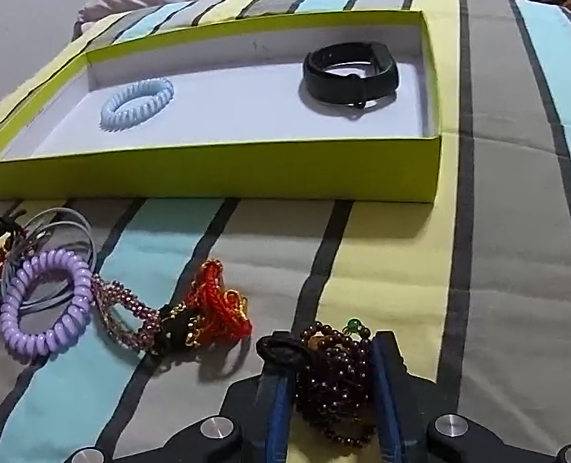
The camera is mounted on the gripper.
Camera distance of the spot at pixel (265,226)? 18.3 centimeters
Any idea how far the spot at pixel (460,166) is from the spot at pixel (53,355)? 20.0 centimeters
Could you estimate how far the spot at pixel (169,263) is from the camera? 17.8 centimeters
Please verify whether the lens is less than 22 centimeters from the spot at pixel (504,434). yes
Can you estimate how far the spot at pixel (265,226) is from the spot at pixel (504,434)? 12.4 centimeters
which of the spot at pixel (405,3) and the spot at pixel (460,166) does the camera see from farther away the spot at pixel (405,3)
